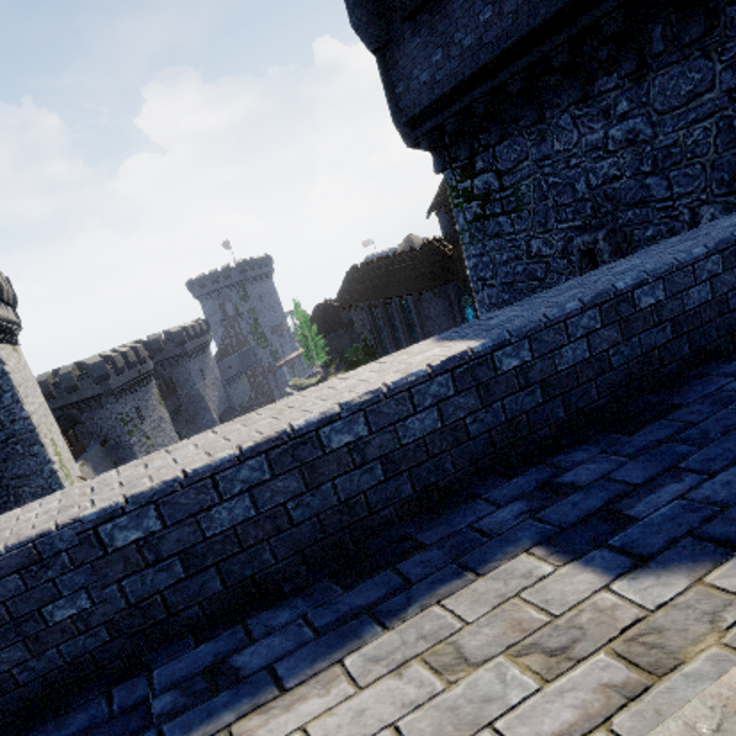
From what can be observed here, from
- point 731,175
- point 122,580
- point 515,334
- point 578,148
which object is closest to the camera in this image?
point 122,580

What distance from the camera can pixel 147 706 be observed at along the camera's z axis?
2863mm

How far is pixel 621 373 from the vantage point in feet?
16.7

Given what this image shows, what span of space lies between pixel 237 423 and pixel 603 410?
10.1 feet

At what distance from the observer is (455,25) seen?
459 inches

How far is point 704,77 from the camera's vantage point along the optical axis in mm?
8747

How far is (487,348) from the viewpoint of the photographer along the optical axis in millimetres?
4448

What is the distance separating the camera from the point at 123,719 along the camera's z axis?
9.20 feet

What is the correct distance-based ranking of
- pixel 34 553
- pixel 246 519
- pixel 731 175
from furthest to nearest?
pixel 731 175 → pixel 246 519 → pixel 34 553

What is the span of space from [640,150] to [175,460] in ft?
29.9

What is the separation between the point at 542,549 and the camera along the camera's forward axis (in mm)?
3327

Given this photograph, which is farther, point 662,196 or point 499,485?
point 662,196

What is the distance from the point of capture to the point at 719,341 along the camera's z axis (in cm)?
561

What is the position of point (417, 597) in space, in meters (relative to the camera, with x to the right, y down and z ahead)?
(0.28, 1.33, 3.16)

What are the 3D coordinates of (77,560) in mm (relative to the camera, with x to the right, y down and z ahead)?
(-1740, 1156, 3157)

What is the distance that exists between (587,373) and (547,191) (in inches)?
301

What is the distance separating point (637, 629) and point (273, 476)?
2.22m

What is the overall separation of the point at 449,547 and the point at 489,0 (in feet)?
34.0

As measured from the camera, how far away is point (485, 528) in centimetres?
374

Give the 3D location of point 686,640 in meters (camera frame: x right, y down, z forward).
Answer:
(1.33, 1.16, 2.39)

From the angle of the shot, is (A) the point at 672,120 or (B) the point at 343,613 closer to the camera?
(B) the point at 343,613

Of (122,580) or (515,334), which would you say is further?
(515,334)

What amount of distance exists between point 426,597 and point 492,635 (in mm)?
496
